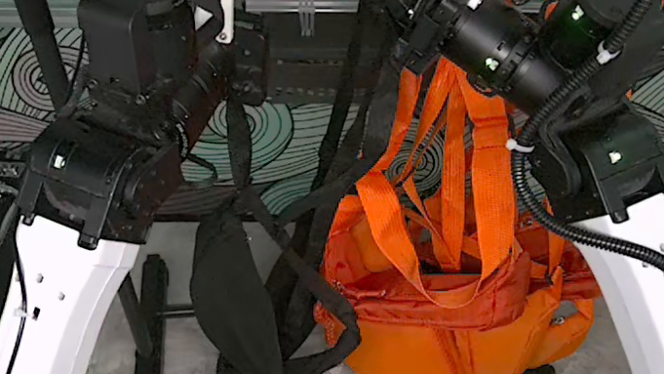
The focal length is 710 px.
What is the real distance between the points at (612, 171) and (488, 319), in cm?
26.5
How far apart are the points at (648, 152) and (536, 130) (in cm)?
8.0
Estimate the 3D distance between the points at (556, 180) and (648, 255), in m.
0.082
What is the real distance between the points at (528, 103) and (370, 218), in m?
0.257
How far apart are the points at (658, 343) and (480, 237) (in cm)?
21.0
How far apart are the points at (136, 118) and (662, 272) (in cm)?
37.5
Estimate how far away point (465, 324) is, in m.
0.744
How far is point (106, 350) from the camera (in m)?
1.070
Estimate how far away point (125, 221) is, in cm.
45.1
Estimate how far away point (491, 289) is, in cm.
71.5
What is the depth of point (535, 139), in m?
0.502
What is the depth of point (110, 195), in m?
0.428
